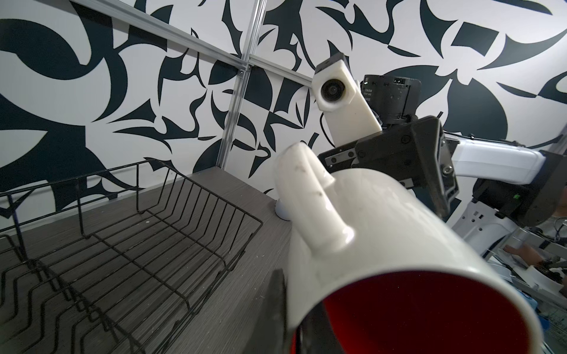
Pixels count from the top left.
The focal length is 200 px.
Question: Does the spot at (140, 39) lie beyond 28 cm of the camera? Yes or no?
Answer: yes

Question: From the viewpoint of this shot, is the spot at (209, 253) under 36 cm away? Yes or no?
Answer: no

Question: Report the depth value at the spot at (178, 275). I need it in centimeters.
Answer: 40.3 cm

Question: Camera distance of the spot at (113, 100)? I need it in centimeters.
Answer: 45.6 cm

